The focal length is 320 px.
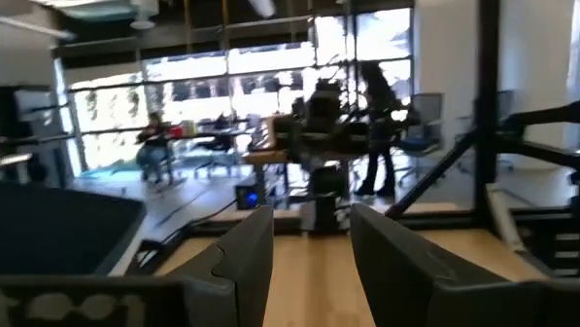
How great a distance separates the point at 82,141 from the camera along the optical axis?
16.171 feet

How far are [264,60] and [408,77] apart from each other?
2106 mm

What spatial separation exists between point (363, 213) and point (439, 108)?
4429 mm

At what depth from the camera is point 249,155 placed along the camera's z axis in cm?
214.4

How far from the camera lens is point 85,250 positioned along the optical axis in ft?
0.945

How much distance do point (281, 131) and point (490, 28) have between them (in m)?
0.488

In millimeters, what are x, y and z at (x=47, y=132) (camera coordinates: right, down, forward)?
(-3068, -386, 3888)

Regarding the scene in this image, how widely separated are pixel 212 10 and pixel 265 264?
17.606ft

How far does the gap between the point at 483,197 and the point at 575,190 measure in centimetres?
23.0

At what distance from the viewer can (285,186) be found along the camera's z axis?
3.182 metres

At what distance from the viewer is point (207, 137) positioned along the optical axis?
4836 mm

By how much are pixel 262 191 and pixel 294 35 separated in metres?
3.247

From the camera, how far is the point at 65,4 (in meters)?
4.453

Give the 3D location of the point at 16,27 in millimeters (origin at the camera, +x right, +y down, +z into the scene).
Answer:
(-3789, -1874, 4252)

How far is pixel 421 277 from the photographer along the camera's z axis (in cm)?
6.3

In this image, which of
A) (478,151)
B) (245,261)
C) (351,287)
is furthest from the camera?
(478,151)

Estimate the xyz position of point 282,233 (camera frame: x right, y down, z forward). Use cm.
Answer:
(-2.0, 17.7, 80.0)

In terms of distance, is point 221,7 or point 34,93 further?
point 221,7

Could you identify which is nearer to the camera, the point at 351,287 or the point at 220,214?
the point at 351,287

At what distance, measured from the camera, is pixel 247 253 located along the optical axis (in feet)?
0.228

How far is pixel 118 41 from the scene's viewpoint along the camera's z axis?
15.961 ft

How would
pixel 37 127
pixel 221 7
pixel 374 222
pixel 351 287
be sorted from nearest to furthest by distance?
pixel 374 222 → pixel 351 287 → pixel 37 127 → pixel 221 7

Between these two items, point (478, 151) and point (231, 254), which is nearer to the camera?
point (231, 254)
